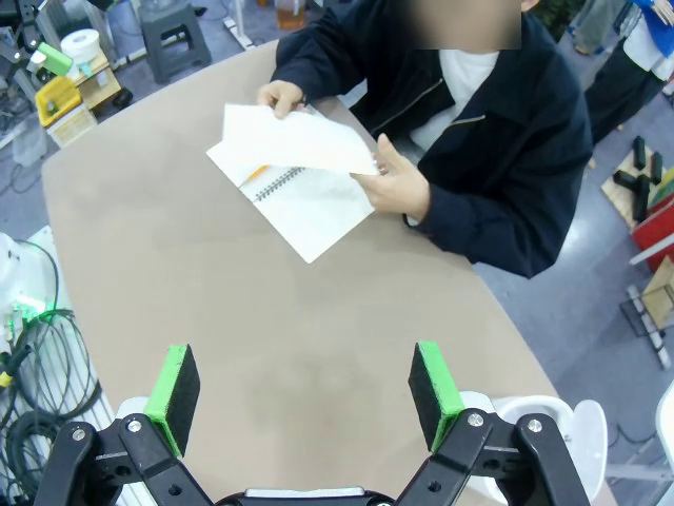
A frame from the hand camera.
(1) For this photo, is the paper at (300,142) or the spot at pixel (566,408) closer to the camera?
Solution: spot at pixel (566,408)
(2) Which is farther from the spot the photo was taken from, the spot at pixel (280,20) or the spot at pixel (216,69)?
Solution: spot at pixel (280,20)
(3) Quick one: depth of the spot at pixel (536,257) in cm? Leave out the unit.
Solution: 54.7
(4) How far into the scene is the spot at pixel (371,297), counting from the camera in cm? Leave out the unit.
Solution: 55.4
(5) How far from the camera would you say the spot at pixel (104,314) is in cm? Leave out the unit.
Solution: 51.9
